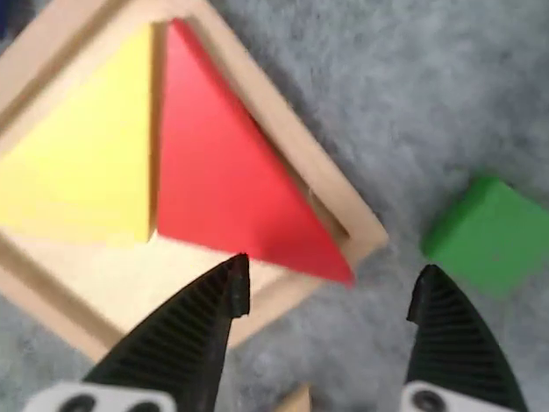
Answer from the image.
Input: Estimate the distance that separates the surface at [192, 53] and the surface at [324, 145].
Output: The distance is about 5.2 centimetres.
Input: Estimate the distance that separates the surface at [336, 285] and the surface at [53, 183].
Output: The distance is about 10.8 centimetres.
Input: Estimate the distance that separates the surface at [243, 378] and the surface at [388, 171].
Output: The distance is about 11.0 centimetres.
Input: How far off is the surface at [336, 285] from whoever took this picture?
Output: Somewhere near 15.9 centimetres.
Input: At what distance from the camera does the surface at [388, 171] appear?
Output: 14.0 centimetres.
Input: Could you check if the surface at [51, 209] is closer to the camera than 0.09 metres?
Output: no
